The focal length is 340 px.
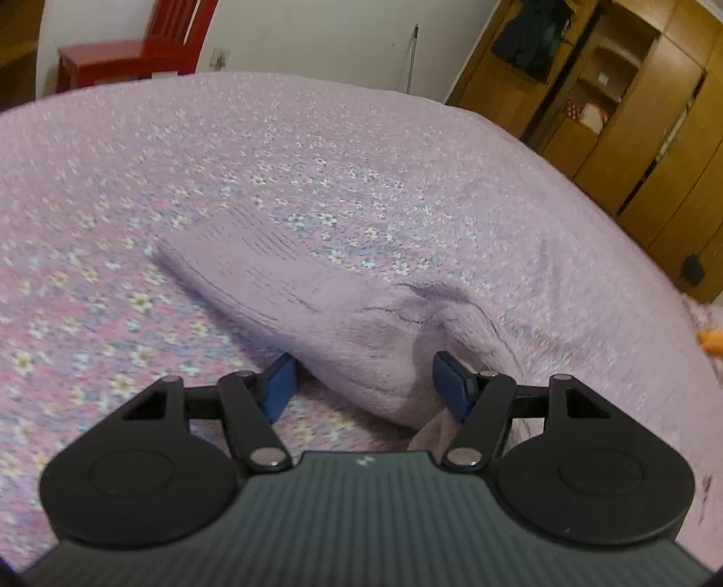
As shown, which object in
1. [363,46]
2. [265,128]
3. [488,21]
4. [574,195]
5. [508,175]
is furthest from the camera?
[488,21]

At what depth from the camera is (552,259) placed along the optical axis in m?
0.39

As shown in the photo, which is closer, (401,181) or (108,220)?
(108,220)

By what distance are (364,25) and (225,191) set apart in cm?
205.7

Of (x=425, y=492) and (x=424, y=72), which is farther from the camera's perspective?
(x=424, y=72)

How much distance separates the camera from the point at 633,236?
6.482 feet

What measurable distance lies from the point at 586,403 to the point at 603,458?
1.24 inches

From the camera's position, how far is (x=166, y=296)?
0.15m

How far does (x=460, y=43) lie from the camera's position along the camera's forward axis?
238.0cm

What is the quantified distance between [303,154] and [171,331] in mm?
227

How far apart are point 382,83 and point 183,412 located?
256.3 cm

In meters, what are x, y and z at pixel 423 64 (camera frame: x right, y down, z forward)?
(0.464, -1.803, 2.288)

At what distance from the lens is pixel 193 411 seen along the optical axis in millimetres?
87

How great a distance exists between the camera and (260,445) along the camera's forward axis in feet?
0.21

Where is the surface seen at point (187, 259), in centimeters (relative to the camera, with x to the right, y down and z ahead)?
(-9.2, -1.4, 15.6)

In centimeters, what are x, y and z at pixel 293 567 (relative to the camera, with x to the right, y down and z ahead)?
(-1.0, 4.1, 3.5)

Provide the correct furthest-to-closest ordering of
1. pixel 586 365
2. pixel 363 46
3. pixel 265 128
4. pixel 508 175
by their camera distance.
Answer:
pixel 363 46 > pixel 508 175 > pixel 265 128 > pixel 586 365

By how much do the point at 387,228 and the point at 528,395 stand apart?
0.658 ft

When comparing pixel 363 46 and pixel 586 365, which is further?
pixel 363 46

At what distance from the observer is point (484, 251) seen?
1.040ft

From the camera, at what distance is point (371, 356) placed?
0.14 m

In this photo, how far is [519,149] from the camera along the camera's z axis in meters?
0.99

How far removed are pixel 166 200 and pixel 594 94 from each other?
10.323ft
